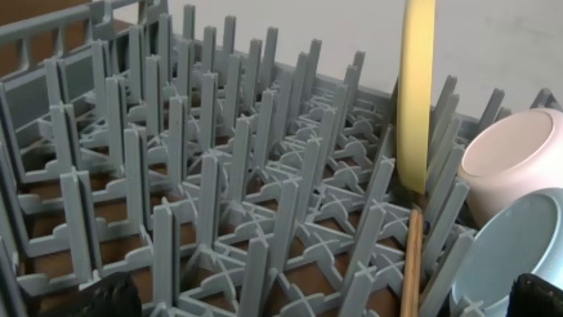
<question>How far ahead, along the approach direction, is the yellow plate near (420,9) from the gripper fingers? Tell me briefly.</question>
<answer>23.2 cm along the approach axis.</answer>
<question>Where is the yellow plate near (420,9) left-right relative to the gripper fingers, and how far? Tell me briefly.</question>
<answer>7.0 cm right, approximately.</answer>
<question>Which way, up or down in the wrist camera picture, should the jaws move so they point straight at the yellow plate near (420,9)? Tell me briefly.</question>
<answer>Up, toward the yellow plate near (420,9).</answer>
